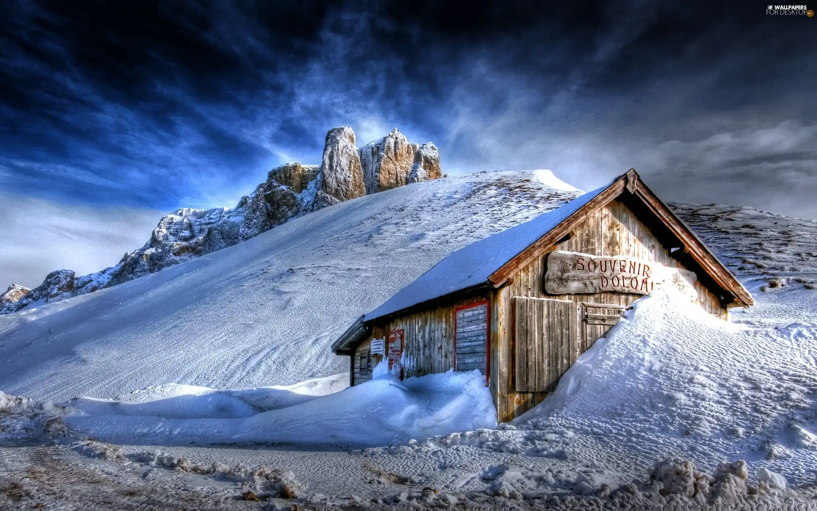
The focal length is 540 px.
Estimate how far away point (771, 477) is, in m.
5.33
